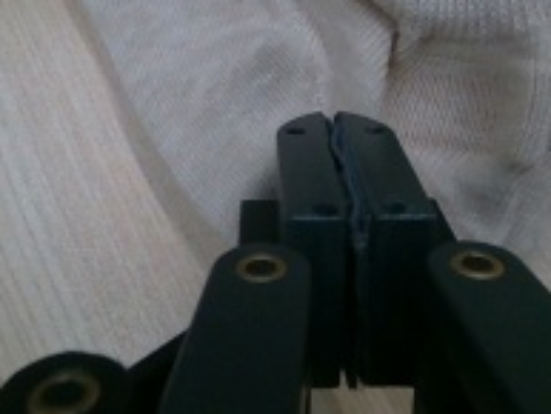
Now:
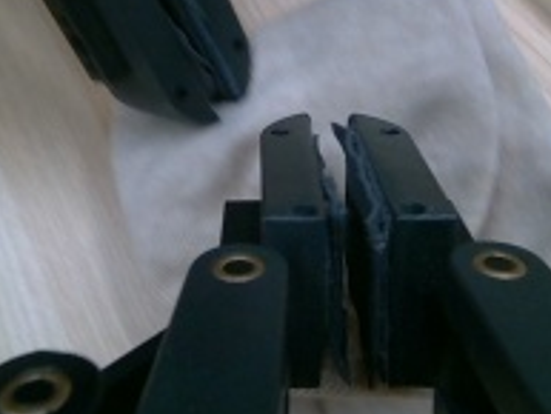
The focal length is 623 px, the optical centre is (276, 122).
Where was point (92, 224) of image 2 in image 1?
[73, 52]
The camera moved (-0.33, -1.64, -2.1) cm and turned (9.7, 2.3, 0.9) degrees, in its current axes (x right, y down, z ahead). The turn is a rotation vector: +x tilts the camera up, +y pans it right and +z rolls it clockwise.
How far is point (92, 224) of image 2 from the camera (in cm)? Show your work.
Same point in image 1: (73, 52)
Lens distortion: small
With the camera's turn undone = (73, 52) rotated by (-9.7, -2.3, -0.9) degrees = (46, 161)
Shift in y = 161 - 224 = -63 px
Pixels from centre = 161 - 122 = 39 px
Depth = (focal length * move down - pixels from centre * move ahead) / shift = (623 * (-1.64) - 39 * (-2.1)) / (-63) = (-1021.72 - (-81.9)) / (-63) = -939.82 / (-63) = 14.9 cm
